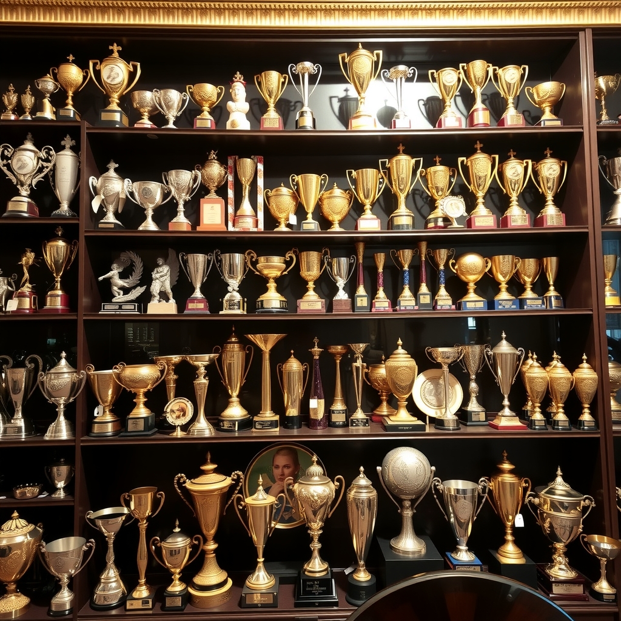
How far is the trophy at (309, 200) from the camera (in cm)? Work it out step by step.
Opposite edges: (308, 173), (308, 230)
True size ~ 29.0 cm
Size in the image = 230 - 173 = 57 px
Focal length ~ 440 px
Depth = focal length * true size / size in the image = 440 * 29.0 / 57 = 223.9 cm
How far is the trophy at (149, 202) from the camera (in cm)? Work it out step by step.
Opposite edges: (148, 181), (148, 230)
True size ~ 24.2 cm
Size in the image = 230 - 181 = 49 px
Depth = focal length * true size / size in the image = 440 * 24.2 / 49 = 217.3 cm
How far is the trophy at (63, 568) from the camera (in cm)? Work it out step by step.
Opposite edges: (67, 537), (67, 615)
True size ~ 32.6 cm
Size in the image = 615 - 537 = 78 px
Depth = focal length * true size / size in the image = 440 * 32.6 / 78 = 183.9 cm
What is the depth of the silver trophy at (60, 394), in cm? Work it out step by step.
Opposite edges: (63, 351), (63, 439)
True size ~ 39.2 cm
Size in the image = 439 - 351 = 88 px
Depth = focal length * true size / size in the image = 440 * 39.2 / 88 = 196.0 cm
